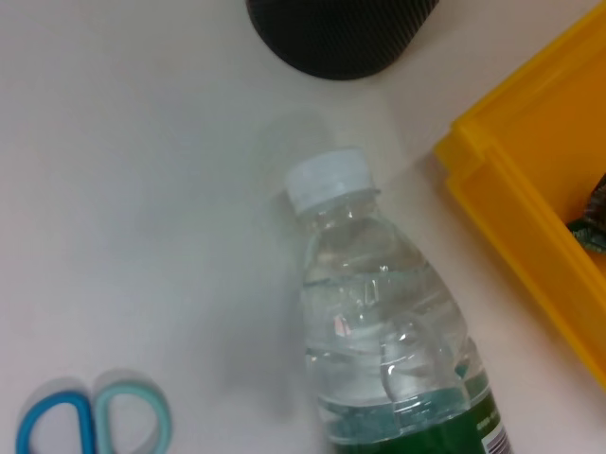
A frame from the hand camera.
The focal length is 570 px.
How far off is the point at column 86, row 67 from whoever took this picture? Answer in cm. 23.8 cm
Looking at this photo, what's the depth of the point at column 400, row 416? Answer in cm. 17.9 cm
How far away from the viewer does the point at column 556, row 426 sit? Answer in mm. 247 mm
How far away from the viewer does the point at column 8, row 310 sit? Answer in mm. 216 mm
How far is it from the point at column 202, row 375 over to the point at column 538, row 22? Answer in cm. 22.4 cm
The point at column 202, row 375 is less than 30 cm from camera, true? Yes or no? yes
